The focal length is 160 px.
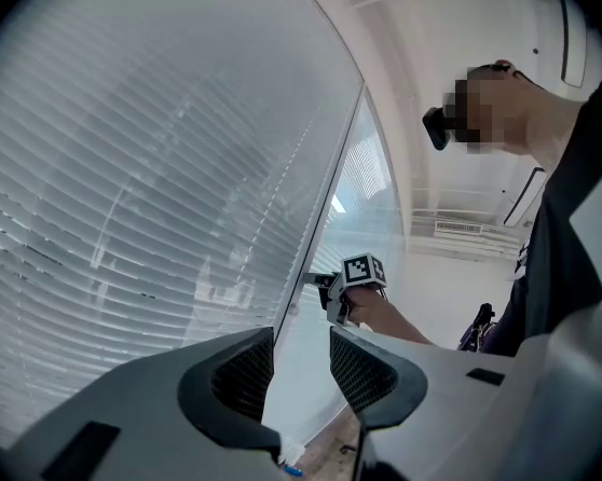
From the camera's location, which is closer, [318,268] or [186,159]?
[186,159]

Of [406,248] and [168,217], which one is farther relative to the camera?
[406,248]

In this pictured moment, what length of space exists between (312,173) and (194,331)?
0.502 m

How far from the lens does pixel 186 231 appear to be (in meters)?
0.251

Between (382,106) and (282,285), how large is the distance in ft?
4.714

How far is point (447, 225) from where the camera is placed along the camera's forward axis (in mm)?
2431

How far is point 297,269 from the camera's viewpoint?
1.476ft

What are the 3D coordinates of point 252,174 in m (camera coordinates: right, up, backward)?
(-0.104, 0.146, -0.339)

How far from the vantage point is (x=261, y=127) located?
0.335m

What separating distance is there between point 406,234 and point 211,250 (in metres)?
2.956

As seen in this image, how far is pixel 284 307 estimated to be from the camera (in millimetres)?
422

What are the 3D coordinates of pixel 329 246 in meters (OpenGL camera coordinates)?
(0.100, -0.020, -0.565)

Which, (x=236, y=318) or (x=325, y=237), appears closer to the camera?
(x=236, y=318)

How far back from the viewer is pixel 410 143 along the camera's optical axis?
1.930 metres

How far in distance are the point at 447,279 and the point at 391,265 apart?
2351mm

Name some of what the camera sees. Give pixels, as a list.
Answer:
- blinds (119,214)

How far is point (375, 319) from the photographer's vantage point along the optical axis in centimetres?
29.2

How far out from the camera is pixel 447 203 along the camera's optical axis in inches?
95.80
